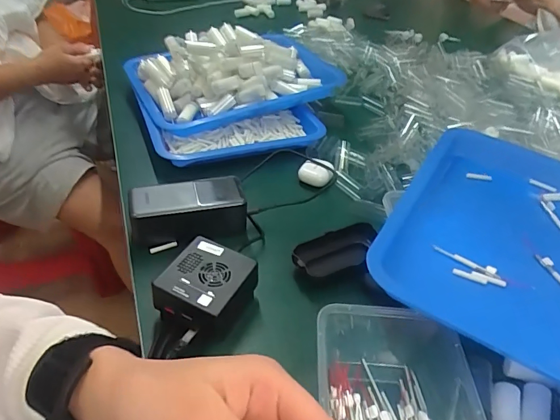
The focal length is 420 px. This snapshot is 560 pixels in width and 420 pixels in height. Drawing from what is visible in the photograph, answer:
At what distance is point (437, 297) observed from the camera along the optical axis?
372 mm

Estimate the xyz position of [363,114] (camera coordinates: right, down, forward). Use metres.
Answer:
(0.150, -0.171, 0.754)

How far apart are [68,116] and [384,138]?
0.717 meters

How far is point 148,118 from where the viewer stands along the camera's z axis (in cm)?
62.9

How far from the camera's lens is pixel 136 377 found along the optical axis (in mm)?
192

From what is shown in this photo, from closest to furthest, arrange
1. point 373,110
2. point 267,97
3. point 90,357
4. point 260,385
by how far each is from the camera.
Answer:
point 260,385 → point 90,357 → point 267,97 → point 373,110

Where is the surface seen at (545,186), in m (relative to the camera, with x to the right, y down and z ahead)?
(0.328, -0.029, 0.520)

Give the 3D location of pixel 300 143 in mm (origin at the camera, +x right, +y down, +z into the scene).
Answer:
(32, -101, 643)

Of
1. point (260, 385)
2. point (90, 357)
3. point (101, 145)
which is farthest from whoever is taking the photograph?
point (101, 145)

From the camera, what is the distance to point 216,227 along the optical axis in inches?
19.23

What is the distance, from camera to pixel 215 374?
188 millimetres

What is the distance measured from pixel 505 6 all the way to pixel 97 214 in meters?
1.655

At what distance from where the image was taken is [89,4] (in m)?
1.327

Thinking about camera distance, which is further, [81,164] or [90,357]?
[81,164]

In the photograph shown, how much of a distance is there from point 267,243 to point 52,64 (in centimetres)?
66.5

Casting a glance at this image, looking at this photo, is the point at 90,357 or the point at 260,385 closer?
the point at 260,385

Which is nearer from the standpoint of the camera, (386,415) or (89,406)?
(89,406)

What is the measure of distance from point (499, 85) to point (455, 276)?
67.0 cm

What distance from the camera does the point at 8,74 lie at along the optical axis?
80.7 centimetres

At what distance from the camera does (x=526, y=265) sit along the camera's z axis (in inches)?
16.41

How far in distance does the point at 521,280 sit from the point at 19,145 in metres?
1.017

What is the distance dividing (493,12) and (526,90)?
1.015 meters

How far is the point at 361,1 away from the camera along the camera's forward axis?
4.648 ft
